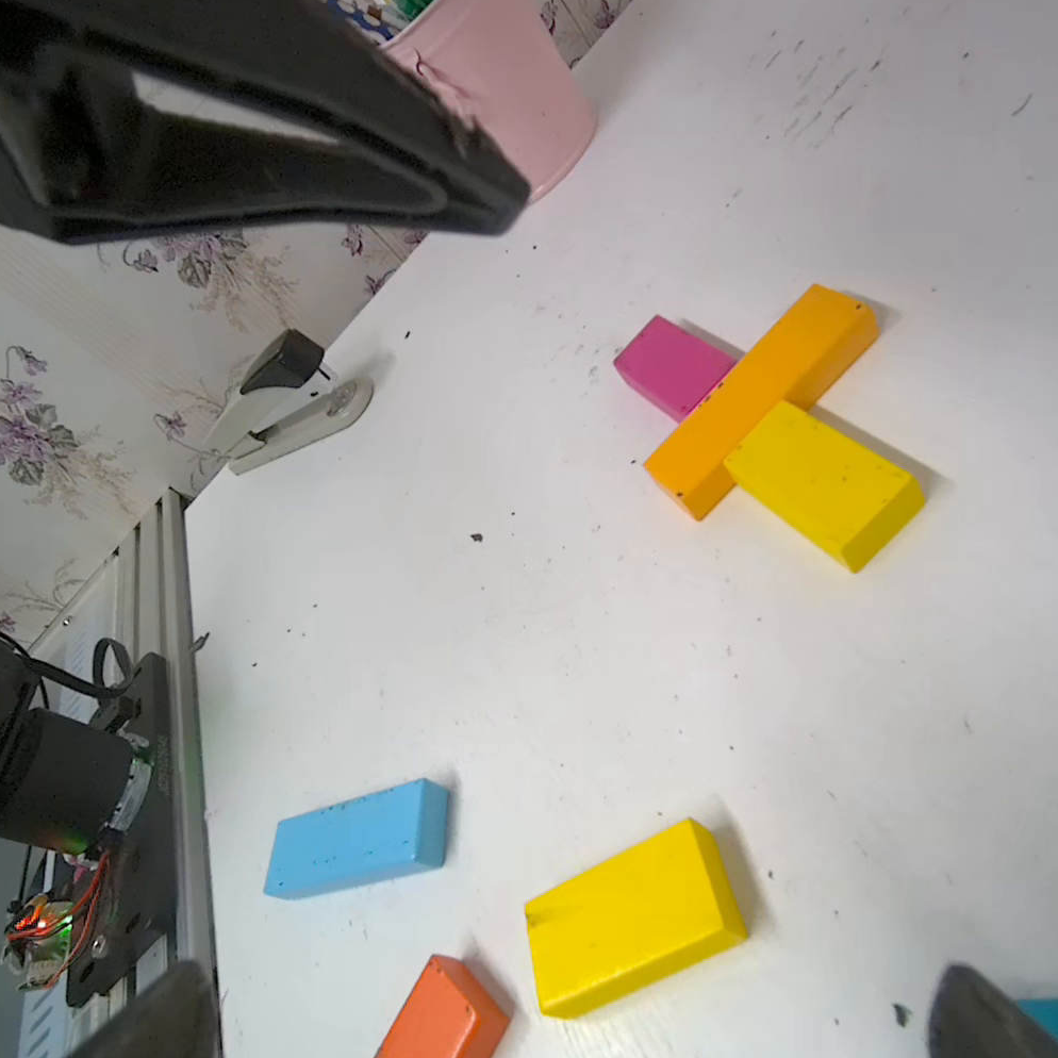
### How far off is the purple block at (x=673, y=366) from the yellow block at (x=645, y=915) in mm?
Just about 197 mm.

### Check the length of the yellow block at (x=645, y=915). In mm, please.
It's about 62 mm long.

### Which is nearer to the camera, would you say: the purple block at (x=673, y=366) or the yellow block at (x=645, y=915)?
The yellow block is in front.

